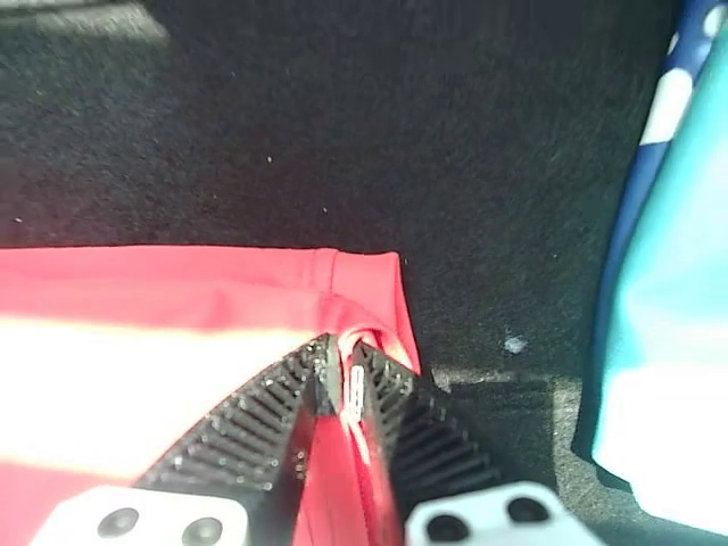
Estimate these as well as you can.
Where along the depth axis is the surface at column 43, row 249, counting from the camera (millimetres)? 186 mm or so.
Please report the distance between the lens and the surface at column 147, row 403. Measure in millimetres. That's 172 mm.
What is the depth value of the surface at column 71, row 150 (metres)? Its depth is about 0.182 m.
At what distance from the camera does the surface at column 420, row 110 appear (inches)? Roughly 6.8 in from the viewpoint.
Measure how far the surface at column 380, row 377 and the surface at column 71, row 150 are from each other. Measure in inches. Around 5.5 in.
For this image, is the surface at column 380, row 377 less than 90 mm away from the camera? Nope
